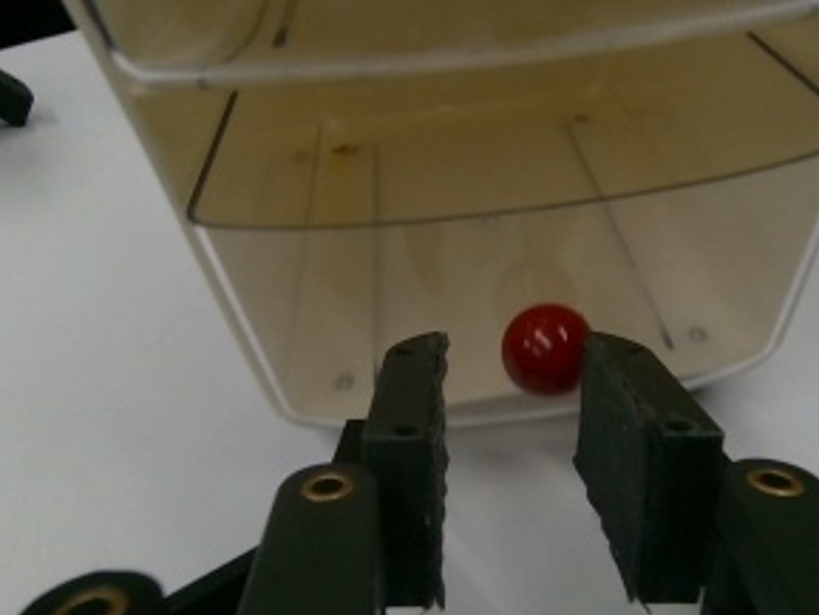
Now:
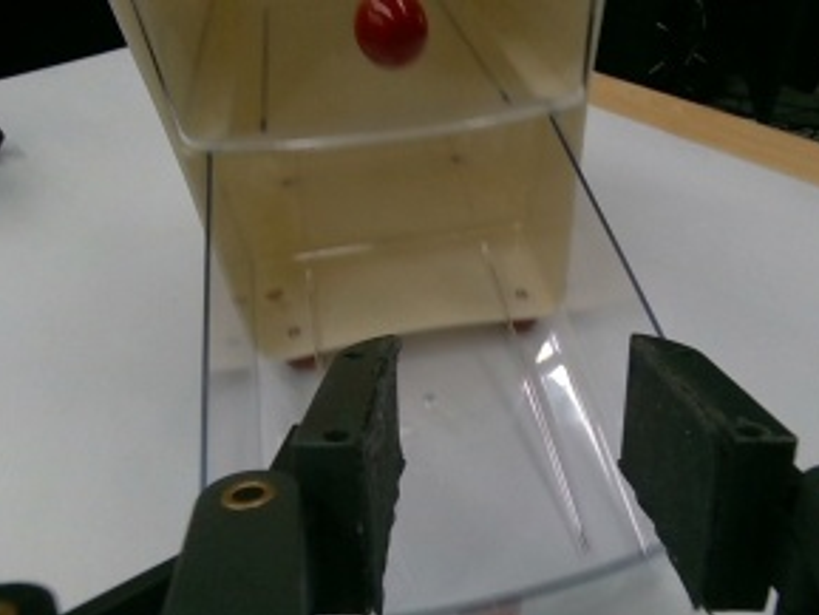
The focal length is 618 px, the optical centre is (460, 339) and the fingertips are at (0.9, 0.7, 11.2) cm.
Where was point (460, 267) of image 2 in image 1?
[601, 282]
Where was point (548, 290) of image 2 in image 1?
[740, 330]
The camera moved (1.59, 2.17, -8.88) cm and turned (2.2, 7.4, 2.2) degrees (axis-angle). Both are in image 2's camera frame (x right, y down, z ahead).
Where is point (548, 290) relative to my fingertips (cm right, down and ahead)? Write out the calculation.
Match in image 1: (740, 330)
Lens distortion: small
Without the rotation = (740, 330) rotated by (-2.2, -7.4, -2.2) degrees = (649, 345)
Disparity in x = 649 - 548 = 101 px
Pixels from centre = 649 - 460 = 189 px
Depth = (focal length * move right - pixels from centre * move ahead) / disparity = (618 * 1.59 - 189 * (-8.88)) / 101 = (982.62 - (-1678.32)) / 101 = 2660.94 / 101 = 26.3 cm
Right of the camera = (x - centre x) * depth / focal length = (548 - 460) * 26.3 / 618 = 3.7 cm
Down from the camera = (y - centre y) * depth / focal length = (290 - 339) * 26.3 / 618 = -2.1 cm
From the fingertips = (right, down, depth) - fingertips = (3.7, -2.1, 26.3) - (0.9, 0.7, 11.2) = (2.8, -2.8, 15.1) cm
Would the fingertips close on that exact spot? no
